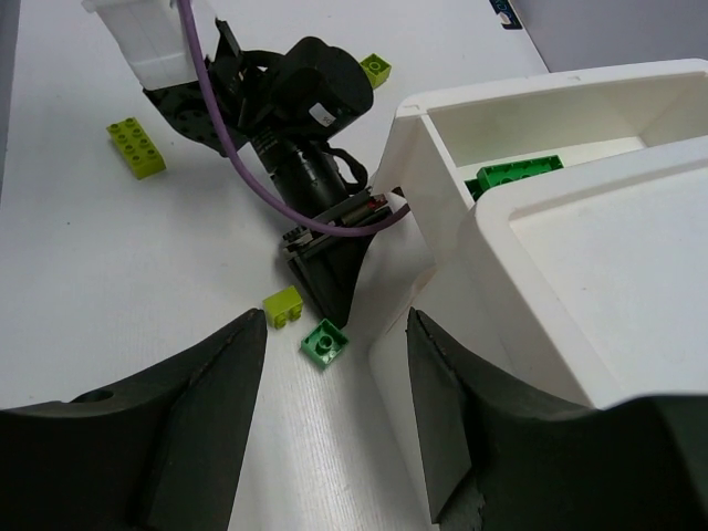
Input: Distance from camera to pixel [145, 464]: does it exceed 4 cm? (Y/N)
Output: Y
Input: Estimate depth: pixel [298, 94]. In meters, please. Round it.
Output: It's 0.33 m away.
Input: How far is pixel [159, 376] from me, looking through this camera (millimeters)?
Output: That's 88 mm.
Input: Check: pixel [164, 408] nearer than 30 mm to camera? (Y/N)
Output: N
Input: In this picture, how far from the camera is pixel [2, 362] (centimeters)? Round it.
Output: That's 36 cm.
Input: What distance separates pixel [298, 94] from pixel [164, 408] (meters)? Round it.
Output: Looks like 0.30 m.
